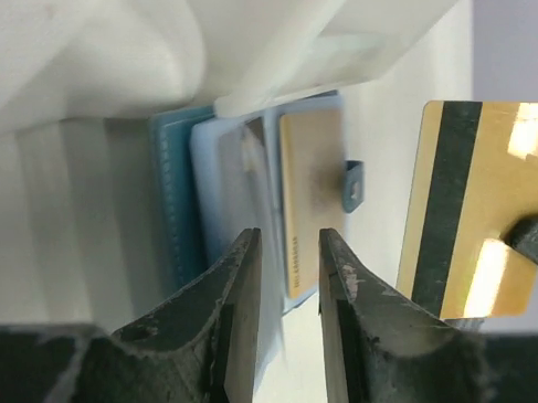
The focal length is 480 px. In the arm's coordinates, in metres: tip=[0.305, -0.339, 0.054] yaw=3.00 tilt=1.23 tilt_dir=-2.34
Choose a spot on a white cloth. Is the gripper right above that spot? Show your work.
White cloth: pixel (10, 10)
Where the gripper would land: (186, 229)
Offset right in the image ≈ -0.071 m
Offset up in the image ≈ 0.056 m
Image right, in the arm's axes = (cos(yaw), sin(yaw)) = (cos(3.00), sin(3.00)) = (-0.990, 0.141)
Image up, in the arm's axes = (-sin(yaw), cos(yaw)) = (-0.141, -0.990)
Move = offset right * image right + offset up * image up = -0.071 * (-0.990, 0.141) + 0.056 * (-0.141, -0.990) = (0.062, -0.065) m
Goal = tip + move = (0.305, -0.339) + (0.062, -0.065) = (0.367, -0.404) m
Distance to move = sqrt(0.062^2 + (-0.065)^2) = 0.090 m
Lined up (within 0.02 m)? 0.090 >= 0.02, so no
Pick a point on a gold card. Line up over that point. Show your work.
Gold card: pixel (494, 146)
Where the gripper would land: (186, 229)
Offset right in the image ≈ 0.036 m
Offset up in the image ≈ 0.028 m
Image right, in the arm's axes = (cos(yaw), sin(yaw)) = (cos(3.00), sin(3.00)) = (-0.990, 0.141)
Image up, in the arm's axes = (-sin(yaw), cos(yaw)) = (-0.141, -0.990)
Move = offset right * image right + offset up * image up = 0.036 * (-0.990, 0.141) + 0.028 * (-0.141, -0.990) = (-0.040, -0.023) m
Goal = tip + move = (0.305, -0.339) + (-0.040, -0.023) = (0.265, -0.362) m
Distance to move = sqrt((-0.040)^2 + (-0.023)^2) = 0.046 m
Lined up already (within 0.02 m)? 0.046 >= 0.02, so no
